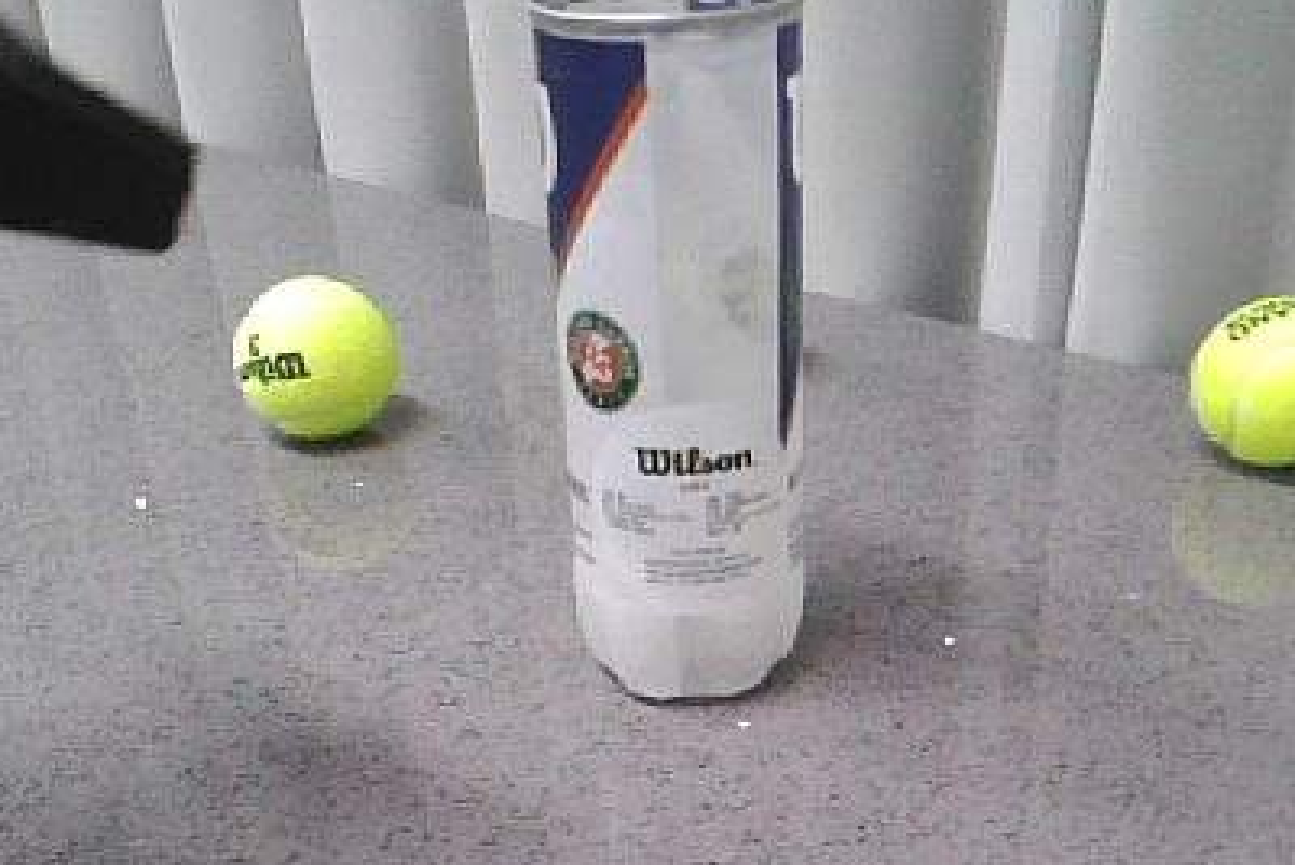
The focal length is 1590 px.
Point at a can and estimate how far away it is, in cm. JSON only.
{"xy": [668, 72], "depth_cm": 40.0}
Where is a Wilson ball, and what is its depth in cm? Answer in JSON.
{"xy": [315, 348], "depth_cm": 65.4}
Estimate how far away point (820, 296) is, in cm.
82.9
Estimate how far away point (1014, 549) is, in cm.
59.3
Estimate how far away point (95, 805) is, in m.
0.475
